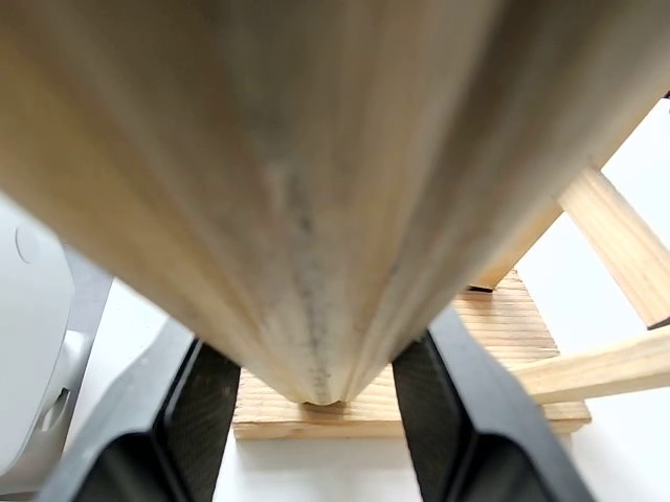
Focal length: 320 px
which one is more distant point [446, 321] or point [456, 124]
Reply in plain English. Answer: point [446, 321]
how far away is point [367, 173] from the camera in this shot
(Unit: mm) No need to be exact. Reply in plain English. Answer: That's 33 mm.
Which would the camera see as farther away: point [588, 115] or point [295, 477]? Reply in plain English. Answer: I think point [295, 477].
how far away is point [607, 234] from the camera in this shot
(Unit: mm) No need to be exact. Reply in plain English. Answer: It's 166 mm away.
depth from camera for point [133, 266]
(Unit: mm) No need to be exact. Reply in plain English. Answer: Somewhere near 43 mm.
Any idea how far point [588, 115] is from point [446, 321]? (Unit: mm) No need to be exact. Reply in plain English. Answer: roughly 48 mm
